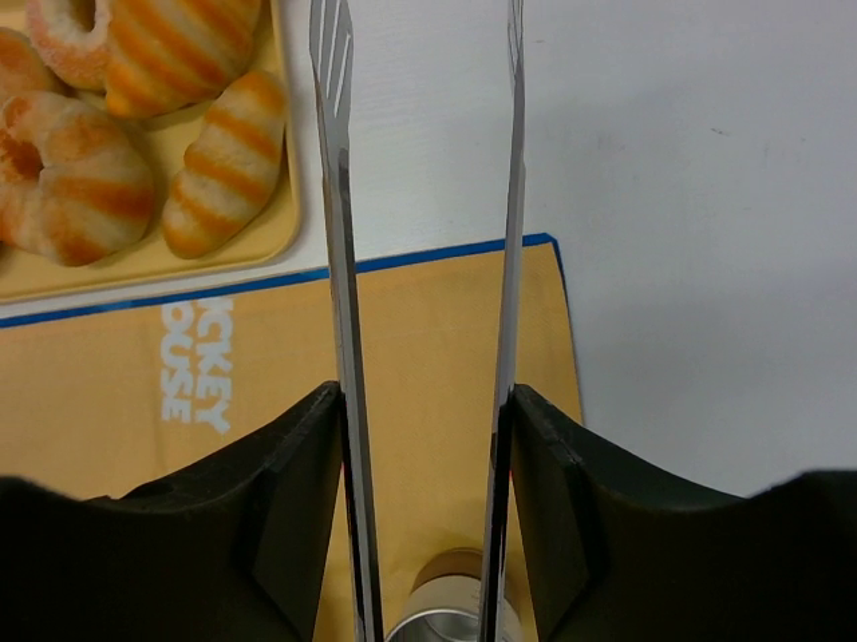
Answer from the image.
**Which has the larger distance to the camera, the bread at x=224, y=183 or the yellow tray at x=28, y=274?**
The farther one is the yellow tray.

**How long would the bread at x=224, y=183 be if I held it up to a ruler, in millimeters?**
I'd say 127 millimeters.

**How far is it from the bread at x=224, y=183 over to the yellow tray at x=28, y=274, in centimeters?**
I'd say 19.1 centimeters.

